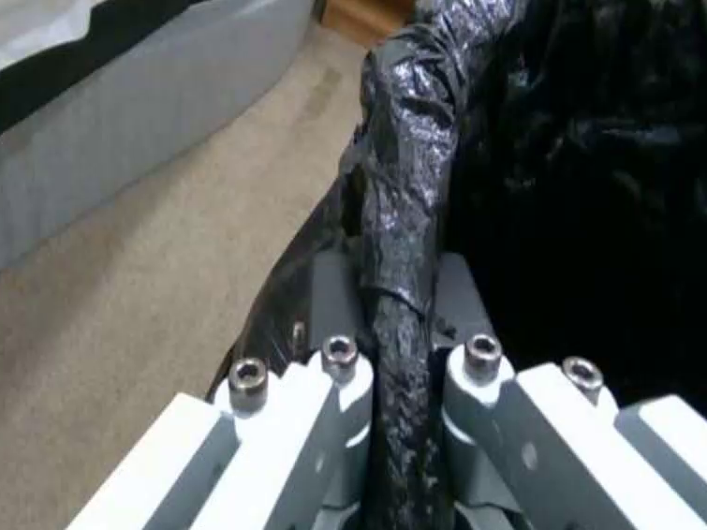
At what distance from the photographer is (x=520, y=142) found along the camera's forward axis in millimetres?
176

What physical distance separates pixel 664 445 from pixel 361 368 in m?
0.051

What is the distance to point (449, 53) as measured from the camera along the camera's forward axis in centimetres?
12.7

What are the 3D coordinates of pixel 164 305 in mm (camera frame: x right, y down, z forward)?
(-251, 40, 602)

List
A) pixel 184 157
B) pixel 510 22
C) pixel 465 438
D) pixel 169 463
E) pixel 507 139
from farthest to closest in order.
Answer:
pixel 184 157
pixel 507 139
pixel 510 22
pixel 465 438
pixel 169 463

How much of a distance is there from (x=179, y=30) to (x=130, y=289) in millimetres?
297

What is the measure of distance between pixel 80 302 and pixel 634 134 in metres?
0.595

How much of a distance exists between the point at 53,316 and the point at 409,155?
1.877 ft

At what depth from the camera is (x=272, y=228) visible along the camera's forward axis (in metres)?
0.759

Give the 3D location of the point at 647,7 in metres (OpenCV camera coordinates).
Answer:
(0.096, -0.064, 0.150)

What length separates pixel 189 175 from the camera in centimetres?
76.7

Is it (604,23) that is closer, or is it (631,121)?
(604,23)

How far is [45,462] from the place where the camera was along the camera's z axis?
1.473 feet

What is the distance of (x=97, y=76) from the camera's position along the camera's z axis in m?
0.547

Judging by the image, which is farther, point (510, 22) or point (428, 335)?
point (510, 22)

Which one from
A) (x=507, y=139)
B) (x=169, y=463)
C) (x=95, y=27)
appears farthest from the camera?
(x=95, y=27)

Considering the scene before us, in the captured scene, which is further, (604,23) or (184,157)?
(184,157)

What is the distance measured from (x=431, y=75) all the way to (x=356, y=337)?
59 millimetres

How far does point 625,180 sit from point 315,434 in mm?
170

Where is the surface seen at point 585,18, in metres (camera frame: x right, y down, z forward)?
(0.077, -0.062, 0.152)

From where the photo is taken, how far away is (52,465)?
1.477 feet

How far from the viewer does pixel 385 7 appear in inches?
55.47

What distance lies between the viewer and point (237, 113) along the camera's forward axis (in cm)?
90.8
